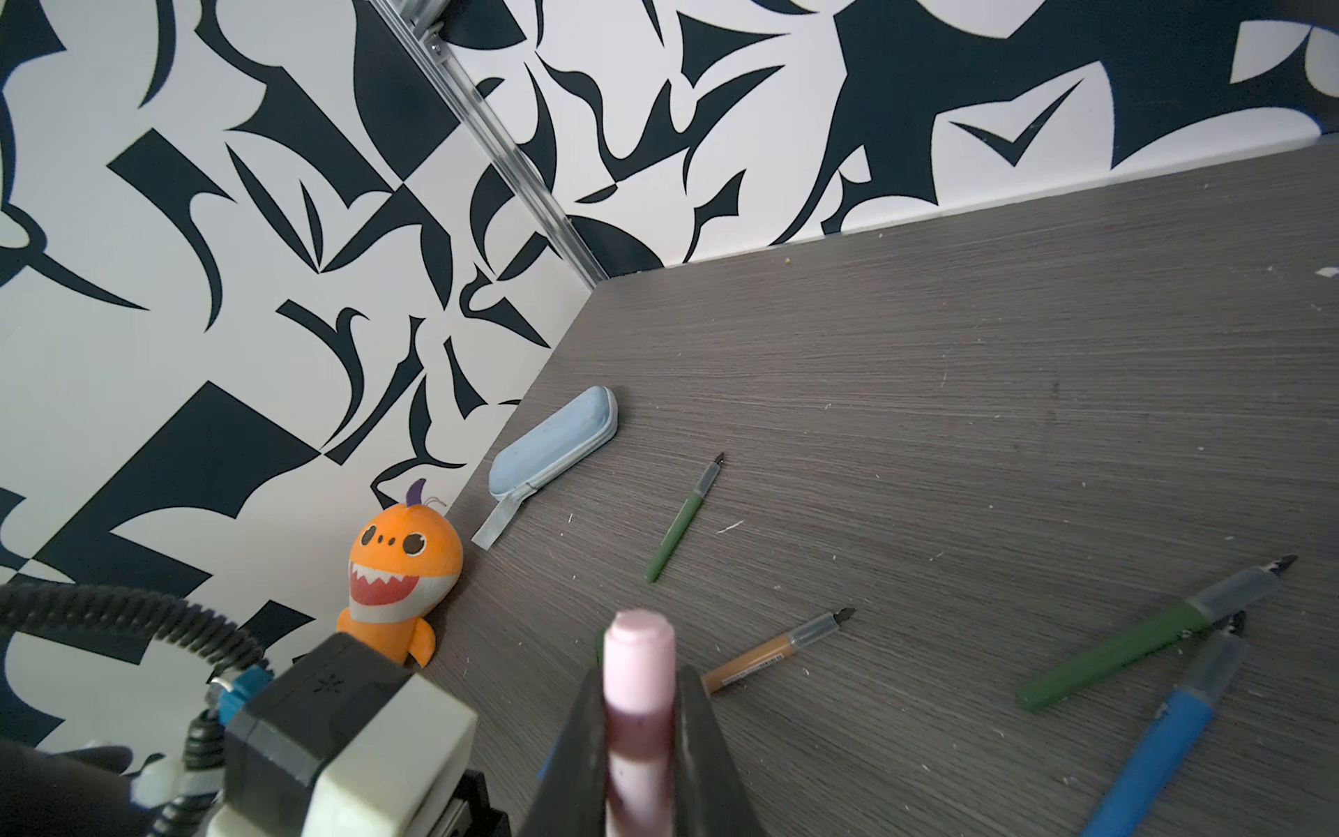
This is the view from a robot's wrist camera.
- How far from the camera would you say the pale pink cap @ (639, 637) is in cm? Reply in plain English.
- It's roughly 8.7 cm from the lens.
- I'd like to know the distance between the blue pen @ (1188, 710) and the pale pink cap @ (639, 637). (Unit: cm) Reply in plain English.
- 25.7 cm
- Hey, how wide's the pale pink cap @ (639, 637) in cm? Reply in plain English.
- Around 1.4 cm, I'd say.
